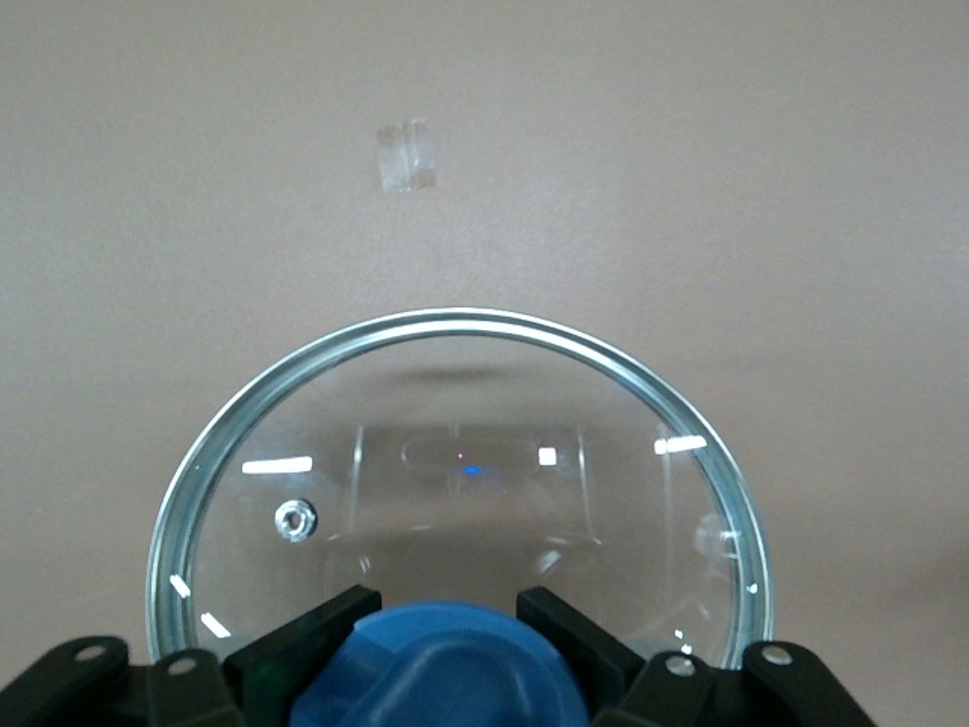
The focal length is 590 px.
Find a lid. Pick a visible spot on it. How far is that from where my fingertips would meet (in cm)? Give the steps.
Where the fingertips would meet: at (452, 592), depth ≈ 16.4 cm
Lid: at (470, 455), depth ≈ 29.5 cm
Ahead = object depth − fingertip depth = 29.5 − 16.4 = 13.1 cm
Right of the fingertips ≈ 0.1 cm
Down from the fingertips ≈ -2.0 cm
Total distance = √(ahead² + right² + down²) = √(13.1² + 0.1² + (-2.0)²) = 13.3 cm
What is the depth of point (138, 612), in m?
0.26
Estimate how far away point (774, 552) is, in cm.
27.7
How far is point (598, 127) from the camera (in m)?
0.26
